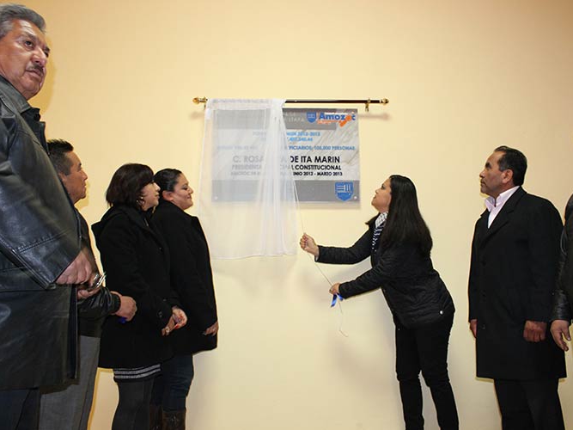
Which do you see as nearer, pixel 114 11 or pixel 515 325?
pixel 515 325

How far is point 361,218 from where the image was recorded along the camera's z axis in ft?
9.88

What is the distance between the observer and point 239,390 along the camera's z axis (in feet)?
9.45

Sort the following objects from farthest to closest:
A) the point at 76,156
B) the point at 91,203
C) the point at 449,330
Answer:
the point at 91,203
the point at 449,330
the point at 76,156

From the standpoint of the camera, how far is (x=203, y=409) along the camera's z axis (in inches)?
113

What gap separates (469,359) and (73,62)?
301 cm

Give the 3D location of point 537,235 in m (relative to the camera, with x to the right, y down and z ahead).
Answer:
(1.09, 0.09, 2.13)

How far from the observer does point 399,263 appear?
253 centimetres

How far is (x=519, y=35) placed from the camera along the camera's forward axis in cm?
312

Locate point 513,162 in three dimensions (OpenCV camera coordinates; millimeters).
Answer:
(1082, -252, 2343)

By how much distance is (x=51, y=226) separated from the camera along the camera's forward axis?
107 centimetres

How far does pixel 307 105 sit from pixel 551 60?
1579mm

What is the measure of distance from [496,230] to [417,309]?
0.57 meters

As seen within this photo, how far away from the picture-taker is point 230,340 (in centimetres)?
291

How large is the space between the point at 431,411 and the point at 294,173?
1.62m

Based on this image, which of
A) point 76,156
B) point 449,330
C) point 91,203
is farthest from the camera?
point 91,203

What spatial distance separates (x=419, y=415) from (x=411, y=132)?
1.64 meters

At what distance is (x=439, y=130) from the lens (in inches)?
121

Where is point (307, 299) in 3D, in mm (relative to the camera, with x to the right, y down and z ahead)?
(128, 505, 2950)

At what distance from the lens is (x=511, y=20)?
10.2 ft

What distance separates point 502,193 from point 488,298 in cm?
52

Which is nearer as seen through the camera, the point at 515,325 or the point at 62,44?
the point at 515,325

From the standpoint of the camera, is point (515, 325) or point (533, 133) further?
point (533, 133)
